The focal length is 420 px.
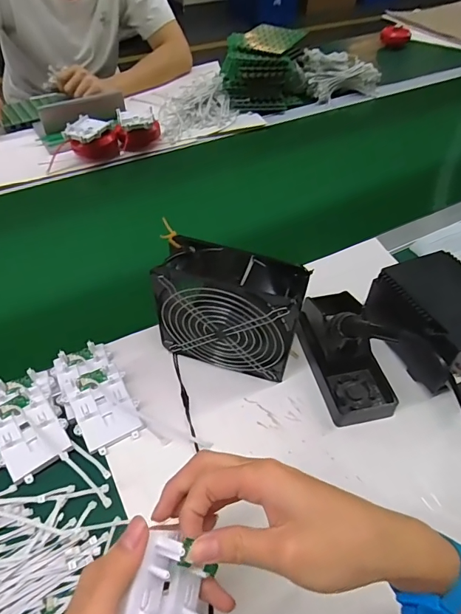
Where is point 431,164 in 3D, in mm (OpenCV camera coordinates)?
(674, -476, 1398)

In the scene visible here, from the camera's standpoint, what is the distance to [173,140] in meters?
0.838

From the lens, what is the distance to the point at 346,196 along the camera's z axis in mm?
1820

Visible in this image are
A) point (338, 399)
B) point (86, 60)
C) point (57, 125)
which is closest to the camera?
point (338, 399)

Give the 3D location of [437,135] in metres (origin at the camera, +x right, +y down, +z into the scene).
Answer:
(0.653, -0.541, 1.315)

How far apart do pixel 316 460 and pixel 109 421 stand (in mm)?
221

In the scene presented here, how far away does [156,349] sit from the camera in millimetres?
517

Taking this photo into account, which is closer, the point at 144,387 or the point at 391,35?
the point at 144,387

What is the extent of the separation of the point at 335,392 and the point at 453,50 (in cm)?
123.2

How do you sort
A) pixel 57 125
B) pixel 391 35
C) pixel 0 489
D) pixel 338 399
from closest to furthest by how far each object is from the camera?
pixel 0 489 → pixel 338 399 → pixel 57 125 → pixel 391 35

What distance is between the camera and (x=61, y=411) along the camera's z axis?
1.496 ft

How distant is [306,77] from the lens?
3.196ft

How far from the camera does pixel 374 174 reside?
5.401 feet

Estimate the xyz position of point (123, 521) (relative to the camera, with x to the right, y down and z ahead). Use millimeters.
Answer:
(-100, 200, 390)

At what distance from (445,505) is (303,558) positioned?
0.246 metres

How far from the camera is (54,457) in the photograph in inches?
16.30

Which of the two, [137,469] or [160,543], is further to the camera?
[137,469]

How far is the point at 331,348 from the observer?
18.67 inches

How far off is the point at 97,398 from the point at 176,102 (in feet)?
2.420

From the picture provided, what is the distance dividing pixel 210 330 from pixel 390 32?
4.260 feet

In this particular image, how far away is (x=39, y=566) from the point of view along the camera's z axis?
0.358 metres

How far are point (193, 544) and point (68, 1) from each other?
116.1 centimetres
